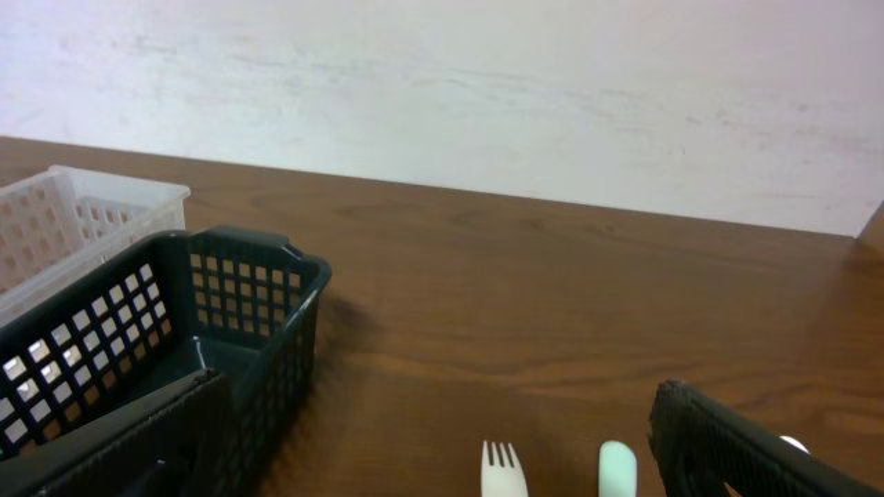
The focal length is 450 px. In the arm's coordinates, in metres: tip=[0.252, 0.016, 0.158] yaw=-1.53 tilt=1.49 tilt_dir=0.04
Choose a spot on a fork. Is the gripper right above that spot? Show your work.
Fork: pixel (503, 468)
Where the gripper would land: below the image
Gap right in the image: about 0.045 m
Gap up in the image: about 0.103 m
Image right, in the arm's axes = (cos(yaw), sin(yaw)) = (cos(-1.53), sin(-1.53)) = (0.041, -0.999)
Image up, in the arm's axes = (-sin(yaw), cos(yaw)) = (0.999, 0.041)
Move = gap right * image right + gap up * image up = 0.045 * (0.041, -0.999) + 0.103 * (0.999, 0.041) = (0.105, -0.041) m
New position = tip + move = (0.252, 0.016) + (0.105, -0.041) = (0.357, -0.025) m
Length of the move = sqrt(0.105^2 + (-0.041)^2) = 0.113 m
Lined up (within 0.02 m)? 0.113 >= 0.02, so no
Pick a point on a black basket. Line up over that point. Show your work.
Black basket: pixel (181, 344)
Where the gripper would land: below the image
Gap right in the image: about -0.184 m
Gap up in the image: about 0.185 m
Image right, in the arm's axes = (cos(yaw), sin(yaw)) = (cos(-1.53), sin(-1.53)) = (0.041, -0.999)
Image up, in the arm's axes = (-sin(yaw), cos(yaw)) = (0.999, 0.041)
Move = gap right * image right + gap up * image up = -0.184 * (0.041, -0.999) + 0.185 * (0.999, 0.041) = (0.177, 0.191) m
New position = tip + move = (0.252, 0.016) + (0.177, 0.191) = (0.429, 0.207) m
Length of the move = sqrt(0.177^2 + 0.191^2) = 0.260 m
Lined up before moving (within 0.02 m)? 0.260 >= 0.02, so no
